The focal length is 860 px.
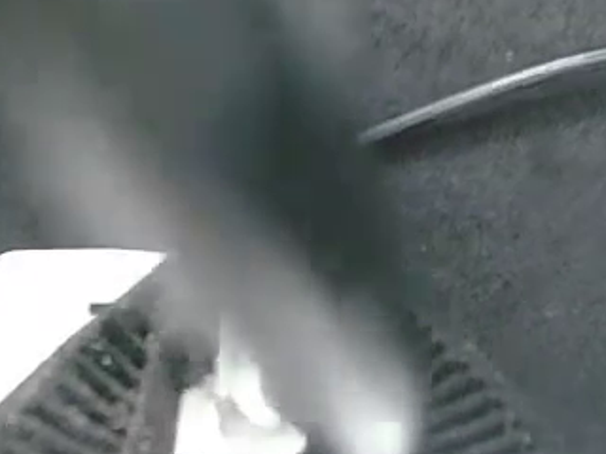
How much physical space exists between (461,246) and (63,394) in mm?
75

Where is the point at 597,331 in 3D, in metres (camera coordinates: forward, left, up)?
(0.150, -0.050, -0.018)

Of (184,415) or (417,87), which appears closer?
(184,415)

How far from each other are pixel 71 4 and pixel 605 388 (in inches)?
4.44

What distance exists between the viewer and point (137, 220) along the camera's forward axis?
0.458 feet

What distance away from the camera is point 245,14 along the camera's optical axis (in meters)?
0.146

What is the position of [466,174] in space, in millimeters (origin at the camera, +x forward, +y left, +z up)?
(149, -28, 9)

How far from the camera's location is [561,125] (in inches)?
5.90

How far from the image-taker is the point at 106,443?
94 millimetres

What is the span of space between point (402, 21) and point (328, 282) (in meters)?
0.055

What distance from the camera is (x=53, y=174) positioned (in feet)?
0.477

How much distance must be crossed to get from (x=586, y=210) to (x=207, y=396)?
0.074 metres

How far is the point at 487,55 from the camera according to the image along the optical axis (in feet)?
0.491

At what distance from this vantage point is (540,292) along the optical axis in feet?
0.490

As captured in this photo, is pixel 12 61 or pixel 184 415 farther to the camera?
pixel 12 61

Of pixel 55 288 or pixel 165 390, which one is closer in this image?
pixel 165 390

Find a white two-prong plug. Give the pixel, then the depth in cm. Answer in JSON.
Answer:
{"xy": [55, 305], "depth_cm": 13.3}

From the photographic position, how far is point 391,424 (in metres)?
0.096
